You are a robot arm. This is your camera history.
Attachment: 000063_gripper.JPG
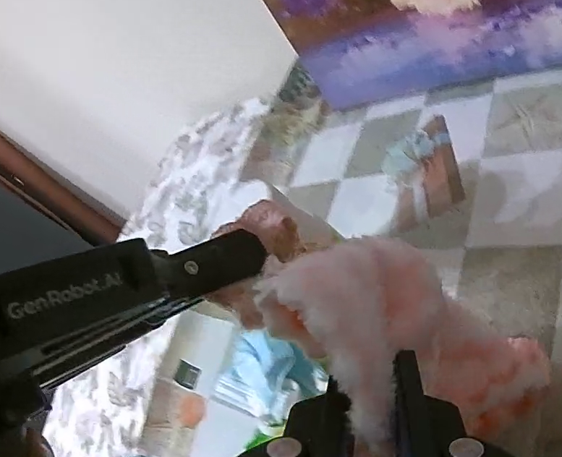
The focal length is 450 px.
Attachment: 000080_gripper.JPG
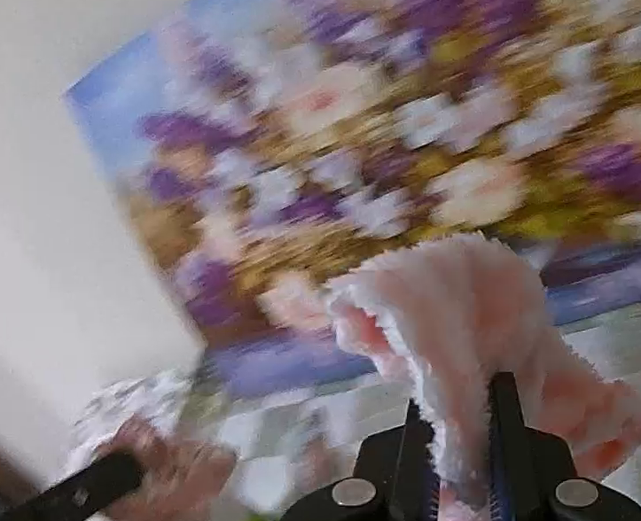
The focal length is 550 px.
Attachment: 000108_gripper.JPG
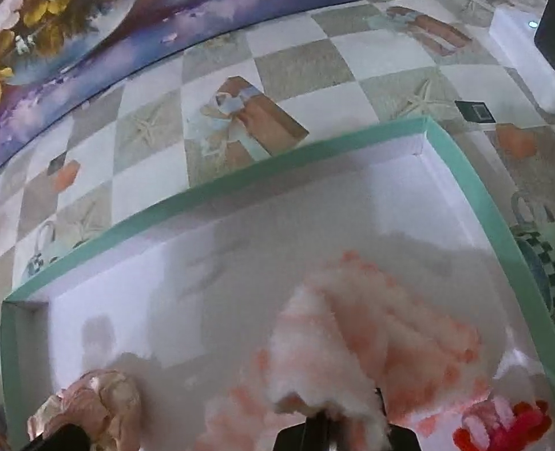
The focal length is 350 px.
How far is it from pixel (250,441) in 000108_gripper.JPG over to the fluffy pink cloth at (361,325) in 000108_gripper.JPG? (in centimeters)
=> 7.2 cm
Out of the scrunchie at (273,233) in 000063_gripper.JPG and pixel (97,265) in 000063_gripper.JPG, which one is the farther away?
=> The scrunchie at (273,233) in 000063_gripper.JPG
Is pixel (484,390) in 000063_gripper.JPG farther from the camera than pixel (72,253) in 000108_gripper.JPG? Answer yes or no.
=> No
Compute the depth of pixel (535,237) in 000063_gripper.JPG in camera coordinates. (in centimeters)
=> 21.8 cm
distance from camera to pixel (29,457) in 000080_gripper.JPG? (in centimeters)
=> 128.0 cm
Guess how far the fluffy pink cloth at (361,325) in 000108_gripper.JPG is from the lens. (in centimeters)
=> 12.6 cm
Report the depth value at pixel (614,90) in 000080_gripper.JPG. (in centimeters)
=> 35.1 cm
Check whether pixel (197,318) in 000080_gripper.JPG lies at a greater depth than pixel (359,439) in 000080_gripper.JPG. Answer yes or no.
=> Yes
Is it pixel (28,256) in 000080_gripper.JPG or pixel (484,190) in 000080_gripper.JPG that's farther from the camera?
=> Pixel (28,256) in 000080_gripper.JPG
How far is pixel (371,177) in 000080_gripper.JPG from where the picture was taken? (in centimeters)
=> 45.1 cm
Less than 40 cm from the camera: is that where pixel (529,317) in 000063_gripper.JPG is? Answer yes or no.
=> Yes
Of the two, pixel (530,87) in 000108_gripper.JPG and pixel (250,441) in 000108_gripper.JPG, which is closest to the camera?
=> Pixel (250,441) in 000108_gripper.JPG
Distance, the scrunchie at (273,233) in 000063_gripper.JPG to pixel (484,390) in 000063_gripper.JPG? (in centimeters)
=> 10.5 cm
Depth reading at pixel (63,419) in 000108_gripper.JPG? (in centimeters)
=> 13.0 cm
